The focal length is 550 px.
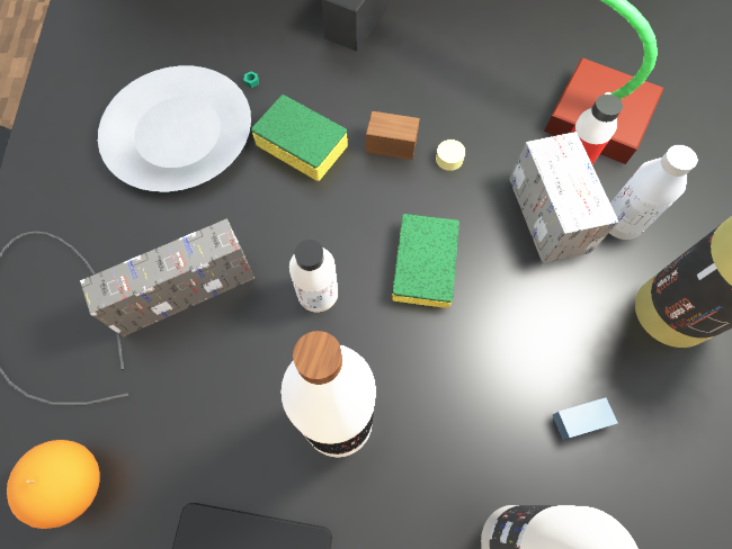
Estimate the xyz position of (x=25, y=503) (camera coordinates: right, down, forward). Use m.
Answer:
(-0.323, 0.217, 0.510)

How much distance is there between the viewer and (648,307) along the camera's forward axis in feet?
2.092

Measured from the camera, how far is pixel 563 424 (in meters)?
0.595

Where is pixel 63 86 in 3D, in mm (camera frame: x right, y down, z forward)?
(-450, -281, 794)

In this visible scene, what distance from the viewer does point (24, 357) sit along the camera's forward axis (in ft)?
2.094

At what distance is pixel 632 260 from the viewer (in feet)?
2.265

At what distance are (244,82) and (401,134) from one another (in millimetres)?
255

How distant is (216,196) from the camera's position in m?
0.723

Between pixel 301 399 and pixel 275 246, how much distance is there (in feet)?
1.068

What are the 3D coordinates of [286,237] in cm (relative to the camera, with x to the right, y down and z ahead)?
(-10.2, -4.7, 70.0)

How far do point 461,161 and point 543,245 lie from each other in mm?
154

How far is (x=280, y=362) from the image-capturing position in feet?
2.094

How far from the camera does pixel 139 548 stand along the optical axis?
0.563 meters

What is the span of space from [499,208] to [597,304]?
166 millimetres

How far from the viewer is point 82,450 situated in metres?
0.554

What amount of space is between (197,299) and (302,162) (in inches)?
8.68

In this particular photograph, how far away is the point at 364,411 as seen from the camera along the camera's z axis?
427mm
